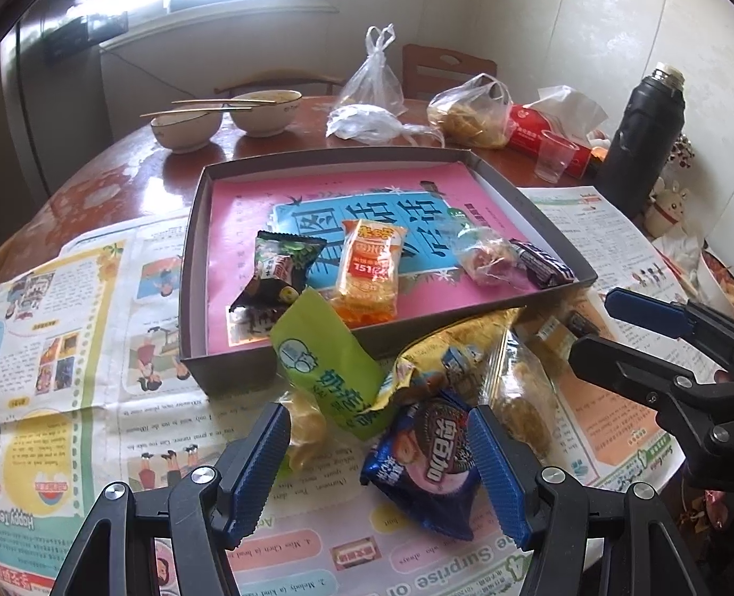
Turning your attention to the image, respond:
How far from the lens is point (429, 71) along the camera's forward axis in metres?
1.112

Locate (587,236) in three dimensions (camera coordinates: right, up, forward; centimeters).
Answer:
(29.2, 8.8, 36.3)

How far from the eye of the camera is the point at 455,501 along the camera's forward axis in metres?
0.130

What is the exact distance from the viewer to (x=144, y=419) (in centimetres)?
15.8

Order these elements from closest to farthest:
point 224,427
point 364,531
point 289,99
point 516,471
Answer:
point 516,471 → point 364,531 → point 224,427 → point 289,99

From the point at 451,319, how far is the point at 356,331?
2.33 inches

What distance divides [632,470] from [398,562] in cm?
18.2

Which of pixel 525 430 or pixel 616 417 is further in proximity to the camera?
pixel 616 417

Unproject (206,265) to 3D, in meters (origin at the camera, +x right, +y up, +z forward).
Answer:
(-0.126, 0.027, 0.235)

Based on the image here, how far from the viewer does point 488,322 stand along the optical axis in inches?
7.31

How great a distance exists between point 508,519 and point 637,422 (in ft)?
0.725

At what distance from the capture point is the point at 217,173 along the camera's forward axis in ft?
0.981

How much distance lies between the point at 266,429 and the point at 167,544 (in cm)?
11.6

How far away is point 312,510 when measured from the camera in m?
0.141

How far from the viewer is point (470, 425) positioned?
0.104 m

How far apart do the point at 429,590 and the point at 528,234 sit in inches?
12.41

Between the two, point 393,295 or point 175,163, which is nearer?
point 393,295

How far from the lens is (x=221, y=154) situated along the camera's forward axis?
0.411 meters

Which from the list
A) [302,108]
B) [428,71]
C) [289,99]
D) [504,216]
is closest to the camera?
[504,216]

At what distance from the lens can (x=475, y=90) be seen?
1.554ft

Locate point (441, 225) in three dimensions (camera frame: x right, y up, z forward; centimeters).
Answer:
(7.0, 7.0, 30.2)

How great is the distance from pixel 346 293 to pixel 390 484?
0.109 meters
